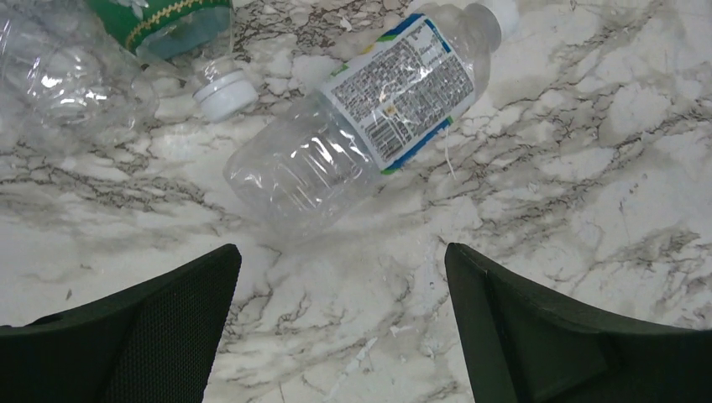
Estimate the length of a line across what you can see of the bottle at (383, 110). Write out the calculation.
Physical size: about 5.9 cm
Opposite edges: (346, 63), (416, 151)
Apparent size = sqrt((416 - 346)^2 + (151 - 63)^2) = 112 px
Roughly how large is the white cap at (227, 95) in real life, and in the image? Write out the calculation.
Physical size: about 2.8 cm
Opposite edges: (202, 110), (249, 83)
Apparent size = sqrt((249 - 202)^2 + (110 - 83)^2) = 54 px
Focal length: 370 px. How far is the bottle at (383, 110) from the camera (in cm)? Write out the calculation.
Distance from the camera = focal length * physical size / apparent size = 370 * 5.9 / 112 = 19.5 cm
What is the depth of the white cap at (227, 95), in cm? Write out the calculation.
Distance from the camera = focal length * physical size / apparent size = 370 * 2.8 / 54 = 19.2 cm
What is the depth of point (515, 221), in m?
0.297
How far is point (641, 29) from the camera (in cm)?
30.3
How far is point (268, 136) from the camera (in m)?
0.189
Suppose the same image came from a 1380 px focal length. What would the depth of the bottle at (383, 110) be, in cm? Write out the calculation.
Distance from the camera = focal length * physical size / apparent size = 1380 * 5.9 / 112 = 72.7 cm
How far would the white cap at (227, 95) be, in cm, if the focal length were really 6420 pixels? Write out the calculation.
Distance from the camera = focal length * physical size / apparent size = 6420 * 2.8 / 54 = 332.9 cm
